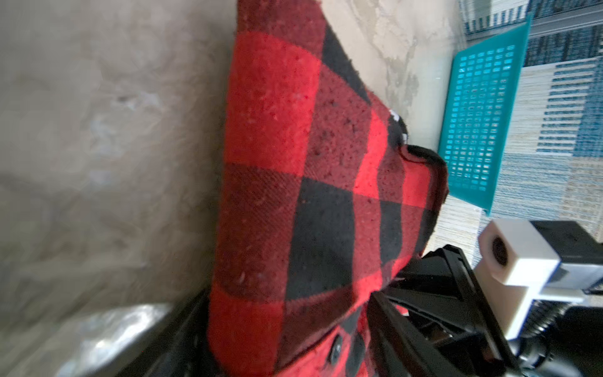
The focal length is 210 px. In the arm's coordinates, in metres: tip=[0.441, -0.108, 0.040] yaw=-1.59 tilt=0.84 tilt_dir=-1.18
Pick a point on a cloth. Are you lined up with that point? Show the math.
Cloth: pixel (334, 195)
Going straight down, the gripper lands at: (288, 303)
Error right in the image: about 0.015 m
Error up in the image: about 0.045 m
Image right, in the arm's axes = (cos(yaw), sin(yaw)) = (cos(-1.59), sin(-1.59)) = (-0.019, -1.000)
Image up, in the arm's axes = (-sin(yaw), cos(yaw)) = (1.000, -0.019)
Move = error right * image right + error up * image up = 0.015 * (-0.019, -1.000) + 0.045 * (1.000, -0.019) = (0.045, -0.016) m
Target = tip + move = (0.441, -0.108) + (0.045, -0.016) = (0.486, -0.124) m
Distance to move = sqrt(0.045^2 + (-0.016)^2) = 0.048 m
Lined up (within 0.02 m)? 0.048 >= 0.02, so no
